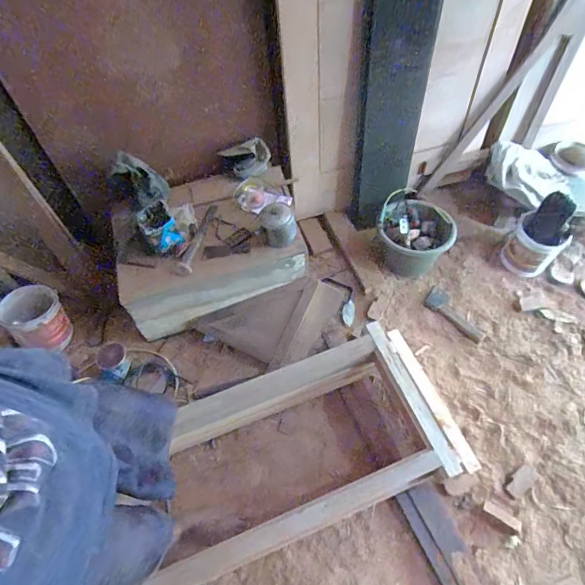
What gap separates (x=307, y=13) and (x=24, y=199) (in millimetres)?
1049

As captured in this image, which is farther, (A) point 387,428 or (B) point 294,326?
(B) point 294,326

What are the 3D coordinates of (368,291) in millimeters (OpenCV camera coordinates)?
(315, -6, 1717)

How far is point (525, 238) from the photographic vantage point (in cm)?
177.9

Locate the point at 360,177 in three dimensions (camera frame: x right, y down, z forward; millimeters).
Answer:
(289, -489, 1757)

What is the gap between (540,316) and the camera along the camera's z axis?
1695 millimetres

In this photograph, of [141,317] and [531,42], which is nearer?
[141,317]

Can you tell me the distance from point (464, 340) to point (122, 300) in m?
1.289

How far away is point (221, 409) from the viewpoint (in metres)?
1.280

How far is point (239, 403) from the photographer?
1294 millimetres

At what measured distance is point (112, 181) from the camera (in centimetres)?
130.3

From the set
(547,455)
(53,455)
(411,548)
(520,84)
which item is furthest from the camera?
(520,84)

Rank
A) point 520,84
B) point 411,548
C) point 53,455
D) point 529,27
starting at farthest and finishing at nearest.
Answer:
point 520,84, point 529,27, point 411,548, point 53,455

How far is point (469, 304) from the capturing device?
1.713 m

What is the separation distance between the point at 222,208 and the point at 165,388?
0.674 meters

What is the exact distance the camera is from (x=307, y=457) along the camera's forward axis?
4.509 feet

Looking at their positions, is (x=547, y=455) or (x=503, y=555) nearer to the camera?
(x=503, y=555)

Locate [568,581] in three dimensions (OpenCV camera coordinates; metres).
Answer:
(0.802, 0.840, 1.200)

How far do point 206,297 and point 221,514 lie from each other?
683 mm

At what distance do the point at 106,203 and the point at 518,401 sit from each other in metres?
1.560

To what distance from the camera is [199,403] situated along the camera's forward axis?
127.8cm

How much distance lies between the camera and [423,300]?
166.4 cm

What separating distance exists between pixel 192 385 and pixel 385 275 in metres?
0.887
